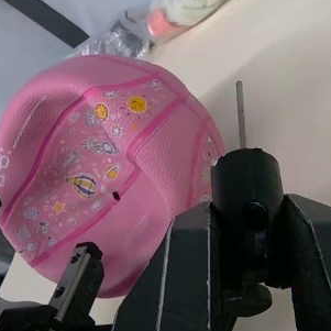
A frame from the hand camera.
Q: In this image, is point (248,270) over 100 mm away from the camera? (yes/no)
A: no
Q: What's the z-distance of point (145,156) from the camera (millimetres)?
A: 251 mm
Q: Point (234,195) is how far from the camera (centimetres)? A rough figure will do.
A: 10 cm
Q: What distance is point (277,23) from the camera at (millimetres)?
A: 413 mm
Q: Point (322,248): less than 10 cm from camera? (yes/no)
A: yes
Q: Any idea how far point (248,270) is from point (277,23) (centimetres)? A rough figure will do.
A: 37 cm
